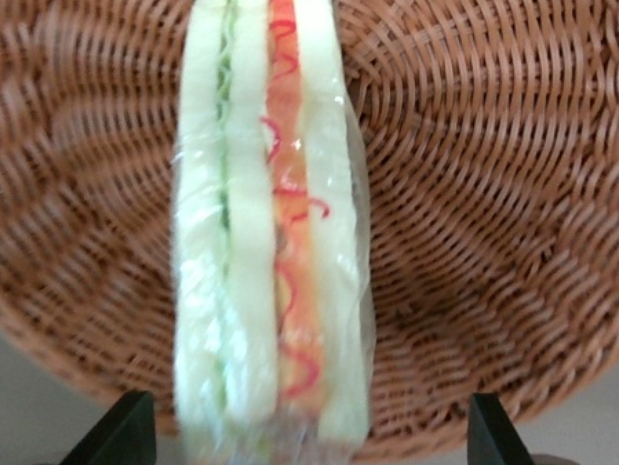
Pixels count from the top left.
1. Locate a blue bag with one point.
not visible
2. From where the camera sits, does pixel <607, 363> lie nearer than the sandwich seen at <272, 236>?
nope
